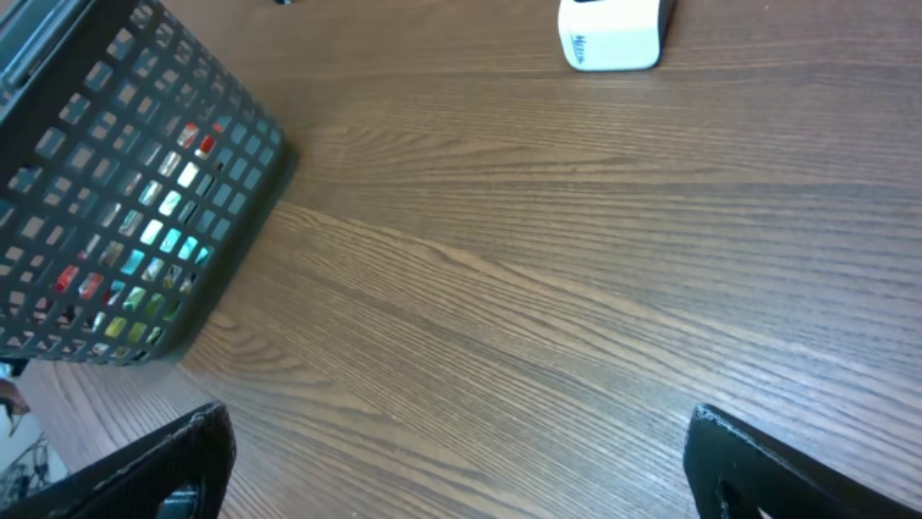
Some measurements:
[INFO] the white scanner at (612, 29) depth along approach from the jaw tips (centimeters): 38.0
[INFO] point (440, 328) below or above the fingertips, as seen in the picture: above
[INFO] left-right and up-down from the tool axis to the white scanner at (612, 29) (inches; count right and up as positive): [+5.3, +3.3]
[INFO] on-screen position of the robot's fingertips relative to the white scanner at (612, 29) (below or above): below
